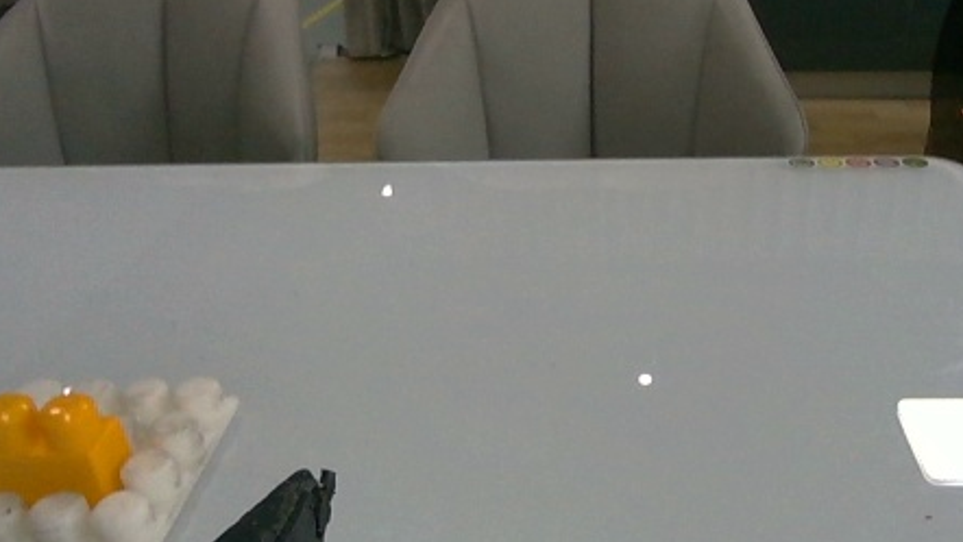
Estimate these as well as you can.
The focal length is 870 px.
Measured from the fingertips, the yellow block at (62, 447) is 426 millimetres away.
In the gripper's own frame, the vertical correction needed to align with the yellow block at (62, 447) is 217 millimetres down.
